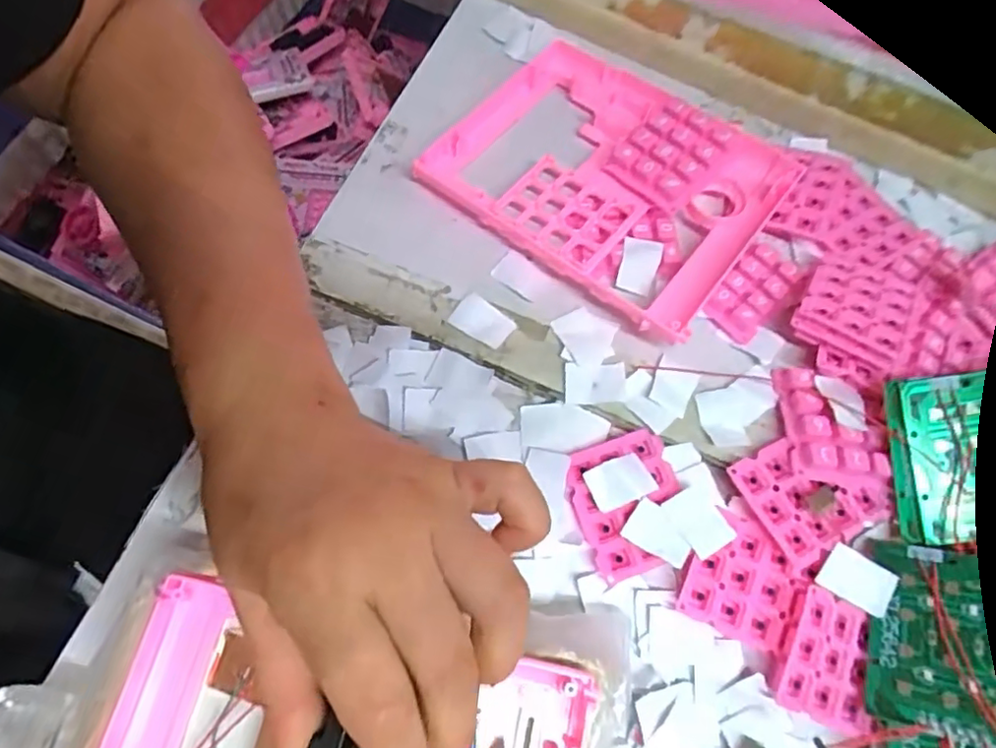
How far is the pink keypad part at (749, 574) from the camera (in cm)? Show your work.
Opposite edges: (759, 525), (718, 631)
Physical span ~ 5.0 cm
Span in the image = sqrt((759 - 718)**2 + (631 - 525)**2) = 114 px
Focal length ~ 630 px
Distance from the camera = focal length * physical span / span in the image = 630 * 5.0 / 114 = 27.6 cm
